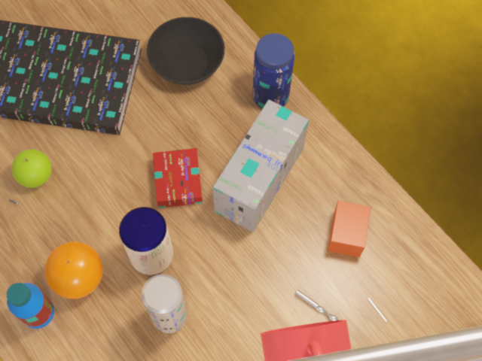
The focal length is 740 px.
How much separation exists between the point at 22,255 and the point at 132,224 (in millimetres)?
220

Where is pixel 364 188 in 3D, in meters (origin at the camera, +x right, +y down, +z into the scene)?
(0.197, 0.013, 1.175)

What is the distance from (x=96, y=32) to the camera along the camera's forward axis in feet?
4.222

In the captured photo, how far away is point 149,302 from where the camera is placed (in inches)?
37.97

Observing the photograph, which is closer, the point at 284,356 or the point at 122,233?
the point at 284,356

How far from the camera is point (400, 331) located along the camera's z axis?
3.565 ft

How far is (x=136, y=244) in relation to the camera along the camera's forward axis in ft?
3.308

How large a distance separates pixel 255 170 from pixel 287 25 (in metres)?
1.083

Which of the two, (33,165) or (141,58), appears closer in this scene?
(33,165)

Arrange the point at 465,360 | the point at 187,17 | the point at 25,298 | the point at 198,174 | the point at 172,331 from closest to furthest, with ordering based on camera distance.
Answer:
the point at 465,360 < the point at 25,298 < the point at 172,331 < the point at 198,174 < the point at 187,17

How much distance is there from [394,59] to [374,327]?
43.78 inches

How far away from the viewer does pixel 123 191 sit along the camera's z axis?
1.170 m

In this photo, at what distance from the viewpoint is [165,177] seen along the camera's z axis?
115.0 cm

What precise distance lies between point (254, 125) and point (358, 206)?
7.77 inches

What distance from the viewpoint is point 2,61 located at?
1.231 metres

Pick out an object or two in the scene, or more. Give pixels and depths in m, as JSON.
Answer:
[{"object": "can", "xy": [146, 240], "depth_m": 1.011}, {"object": "jar", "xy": [273, 70], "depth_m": 1.112}]

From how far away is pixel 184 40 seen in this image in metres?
1.272

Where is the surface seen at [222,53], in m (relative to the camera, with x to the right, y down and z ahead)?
(-0.031, -0.210, 1.225)
